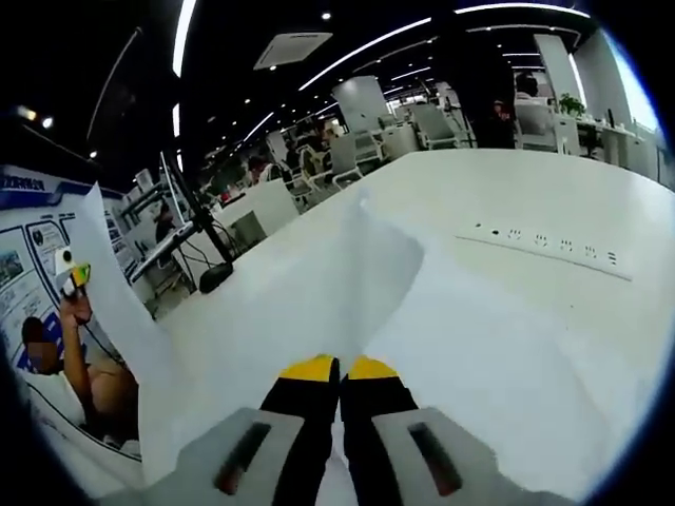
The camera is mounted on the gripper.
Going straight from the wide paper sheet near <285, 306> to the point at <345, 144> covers 2173 millimeters.
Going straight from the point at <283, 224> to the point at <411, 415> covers 2120 millimeters.
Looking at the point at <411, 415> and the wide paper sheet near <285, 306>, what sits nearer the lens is the point at <411, 415>.
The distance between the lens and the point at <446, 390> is 131 millimeters.
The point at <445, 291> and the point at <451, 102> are 2859 millimeters apart.
